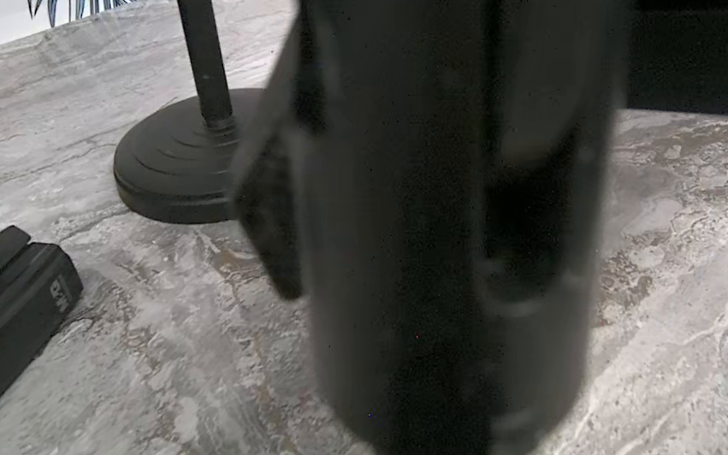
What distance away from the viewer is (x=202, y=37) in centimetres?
30.4

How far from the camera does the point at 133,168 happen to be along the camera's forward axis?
0.32 meters

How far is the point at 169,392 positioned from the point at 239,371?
2.4 cm

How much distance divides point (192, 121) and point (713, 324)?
28.1cm

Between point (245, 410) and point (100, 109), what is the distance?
0.885 feet

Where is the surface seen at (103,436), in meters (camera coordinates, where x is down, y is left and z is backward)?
(0.065, 0.085, -0.210)

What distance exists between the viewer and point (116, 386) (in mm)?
225

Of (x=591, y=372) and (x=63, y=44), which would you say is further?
(x=63, y=44)

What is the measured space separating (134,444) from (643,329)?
187mm

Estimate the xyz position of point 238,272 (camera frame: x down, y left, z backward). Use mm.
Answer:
(18, 53, -266)

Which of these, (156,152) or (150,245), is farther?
(156,152)

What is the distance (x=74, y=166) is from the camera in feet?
1.15

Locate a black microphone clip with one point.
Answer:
(442, 130)

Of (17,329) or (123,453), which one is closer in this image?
(123,453)

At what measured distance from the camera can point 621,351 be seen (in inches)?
8.11

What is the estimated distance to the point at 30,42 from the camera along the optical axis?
521 millimetres

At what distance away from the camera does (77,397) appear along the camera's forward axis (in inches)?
8.82

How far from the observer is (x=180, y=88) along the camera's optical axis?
42.1 cm
